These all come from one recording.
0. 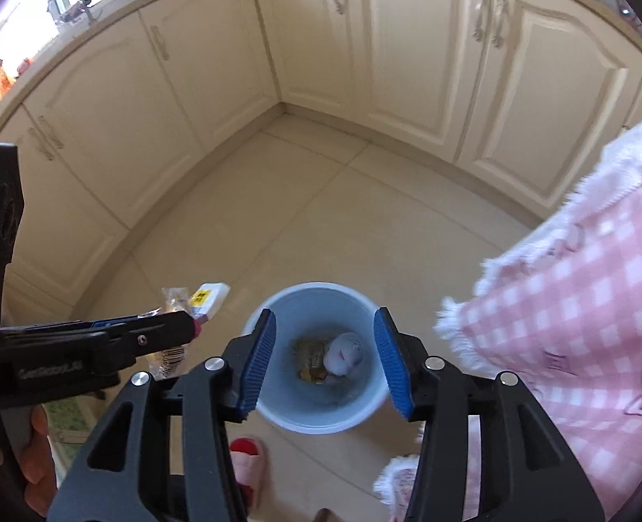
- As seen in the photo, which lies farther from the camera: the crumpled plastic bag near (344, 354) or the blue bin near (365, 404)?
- The crumpled plastic bag is farther.
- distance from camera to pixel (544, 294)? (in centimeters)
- About 10.6 cm.
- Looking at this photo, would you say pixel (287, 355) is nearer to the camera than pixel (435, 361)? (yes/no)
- No
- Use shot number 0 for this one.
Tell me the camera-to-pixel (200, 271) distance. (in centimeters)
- The camera is 76.2 cm from pixel (200, 271).
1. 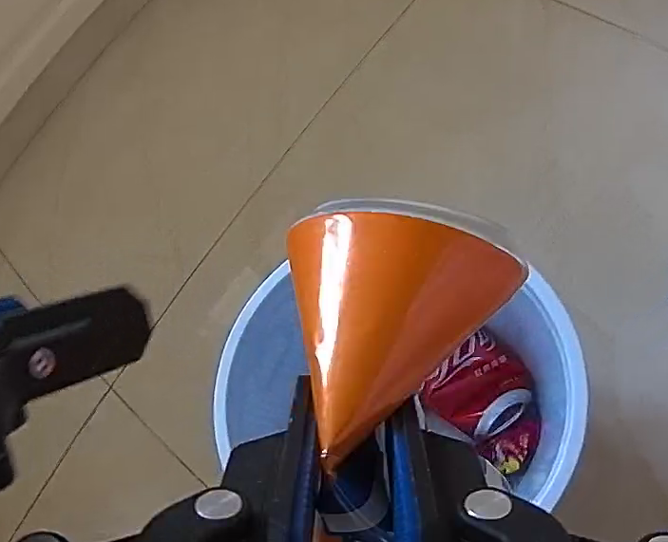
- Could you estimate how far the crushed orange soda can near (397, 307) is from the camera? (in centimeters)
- About 10.9 cm.
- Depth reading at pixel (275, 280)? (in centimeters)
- Depth: 40.6 cm.
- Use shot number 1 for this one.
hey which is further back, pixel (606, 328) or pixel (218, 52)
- It's pixel (218, 52).
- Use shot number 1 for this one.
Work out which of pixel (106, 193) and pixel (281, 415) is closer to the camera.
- Pretty sure it's pixel (281, 415).
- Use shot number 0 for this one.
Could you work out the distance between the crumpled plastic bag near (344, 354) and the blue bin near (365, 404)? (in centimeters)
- 17.9 cm or so.
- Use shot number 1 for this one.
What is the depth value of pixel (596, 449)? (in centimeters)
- Close to 53.4 cm.
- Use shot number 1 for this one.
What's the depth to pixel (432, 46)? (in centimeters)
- It's roughly 75.0 cm from the lens.
